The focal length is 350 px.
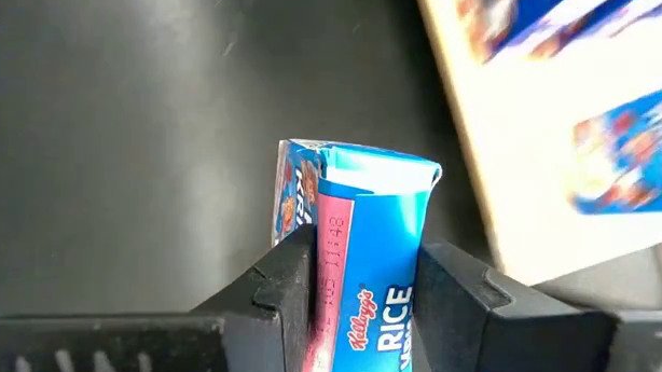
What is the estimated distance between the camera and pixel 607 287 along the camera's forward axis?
30.7cm

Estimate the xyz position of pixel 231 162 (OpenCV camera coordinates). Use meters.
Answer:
(-0.079, -0.019, 0.278)

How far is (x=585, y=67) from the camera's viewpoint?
0.924ft

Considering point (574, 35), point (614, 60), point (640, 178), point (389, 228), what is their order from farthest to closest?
point (614, 60)
point (574, 35)
point (640, 178)
point (389, 228)

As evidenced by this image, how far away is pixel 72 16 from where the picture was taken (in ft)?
0.896

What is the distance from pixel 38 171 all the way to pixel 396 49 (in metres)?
0.299

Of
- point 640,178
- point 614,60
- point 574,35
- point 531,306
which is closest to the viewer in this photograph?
point 531,306

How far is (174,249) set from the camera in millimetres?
266

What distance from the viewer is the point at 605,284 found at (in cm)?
30.7

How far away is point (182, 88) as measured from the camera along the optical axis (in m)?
0.279

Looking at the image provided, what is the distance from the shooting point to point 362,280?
8.7cm

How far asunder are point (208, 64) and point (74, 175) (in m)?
0.131

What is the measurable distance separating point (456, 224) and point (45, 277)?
1.039 ft

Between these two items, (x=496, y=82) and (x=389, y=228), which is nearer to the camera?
(x=389, y=228)

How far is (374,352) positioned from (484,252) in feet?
0.791

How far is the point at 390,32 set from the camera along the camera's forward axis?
309mm

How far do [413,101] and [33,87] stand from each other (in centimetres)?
29.9

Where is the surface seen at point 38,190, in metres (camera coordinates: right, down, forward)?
(-0.215, 0.003, 0.257)

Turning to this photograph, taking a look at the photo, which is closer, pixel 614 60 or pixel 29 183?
pixel 29 183

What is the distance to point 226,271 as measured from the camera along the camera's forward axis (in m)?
0.269

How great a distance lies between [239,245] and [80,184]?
12.6cm

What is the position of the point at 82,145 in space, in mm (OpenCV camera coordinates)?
(-188, -31, 264)

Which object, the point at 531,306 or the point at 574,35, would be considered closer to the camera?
the point at 531,306
